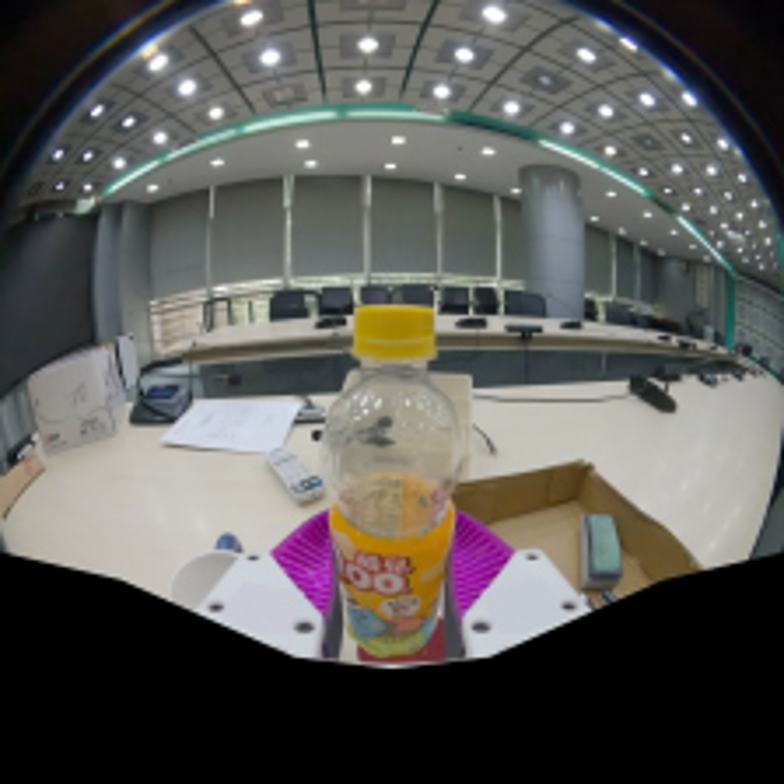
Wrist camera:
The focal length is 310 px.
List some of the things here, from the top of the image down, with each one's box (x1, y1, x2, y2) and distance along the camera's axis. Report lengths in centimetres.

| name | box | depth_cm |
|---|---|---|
| black office chair | [360, 284, 392, 304] | 487.3 |
| black office chair | [399, 284, 434, 308] | 505.5 |
| black office chair | [441, 287, 469, 315] | 527.7 |
| black office chair | [472, 287, 497, 315] | 554.1 |
| black office chair | [318, 287, 354, 315] | 474.0 |
| black office chair | [504, 290, 546, 318] | 321.8 |
| black office chair | [270, 290, 308, 322] | 423.9 |
| black office chair | [203, 298, 234, 332] | 456.0 |
| black office chair | [606, 301, 634, 326] | 300.3 |
| white paper sheet | [161, 399, 301, 452] | 58.9 |
| white remote control | [266, 448, 326, 504] | 39.4 |
| cardboard box | [455, 462, 700, 598] | 36.0 |
| green eraser | [581, 514, 623, 588] | 24.3 |
| white cup | [172, 550, 238, 609] | 18.8 |

